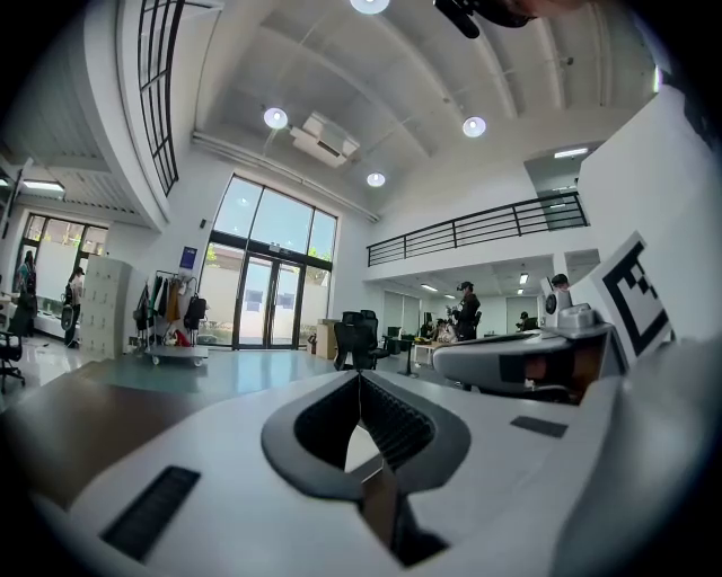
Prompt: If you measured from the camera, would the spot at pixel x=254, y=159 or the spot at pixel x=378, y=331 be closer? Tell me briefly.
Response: The spot at pixel x=254, y=159 is in front.

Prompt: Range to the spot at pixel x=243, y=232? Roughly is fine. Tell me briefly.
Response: Roughly 12 ft.

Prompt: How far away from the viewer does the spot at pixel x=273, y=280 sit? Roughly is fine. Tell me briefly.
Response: Approximately 14 ft.

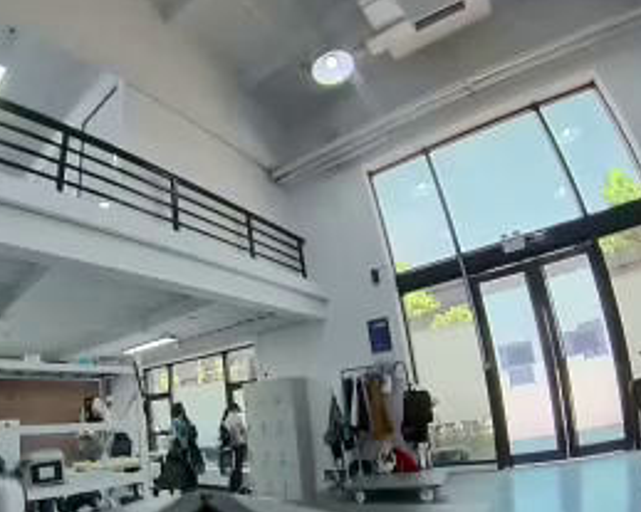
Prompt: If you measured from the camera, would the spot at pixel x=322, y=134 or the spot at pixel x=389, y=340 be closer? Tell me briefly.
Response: The spot at pixel x=389, y=340 is in front.

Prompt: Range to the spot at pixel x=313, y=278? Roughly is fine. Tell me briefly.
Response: Roughly 19 ft.

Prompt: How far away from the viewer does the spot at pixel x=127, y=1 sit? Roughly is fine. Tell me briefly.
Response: Approximately 14 ft.

